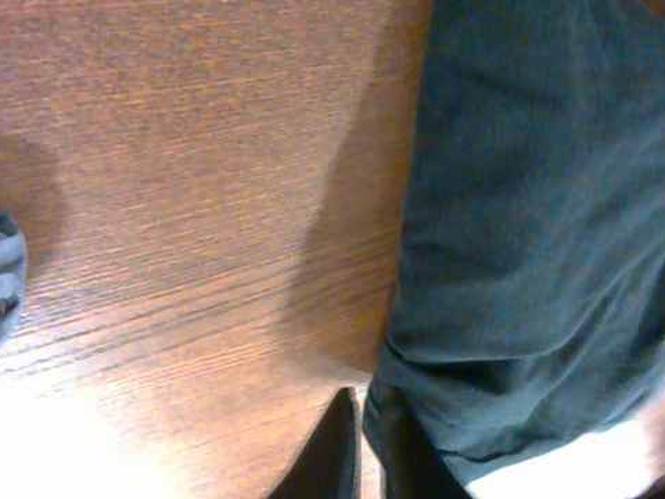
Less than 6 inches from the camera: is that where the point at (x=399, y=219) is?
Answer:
No
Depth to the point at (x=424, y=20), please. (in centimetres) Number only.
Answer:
19.2
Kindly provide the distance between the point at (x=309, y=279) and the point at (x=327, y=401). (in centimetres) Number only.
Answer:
7.9
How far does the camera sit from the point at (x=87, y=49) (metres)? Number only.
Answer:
0.167
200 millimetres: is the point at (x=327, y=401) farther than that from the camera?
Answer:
Yes
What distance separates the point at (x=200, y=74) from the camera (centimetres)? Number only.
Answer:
17.9
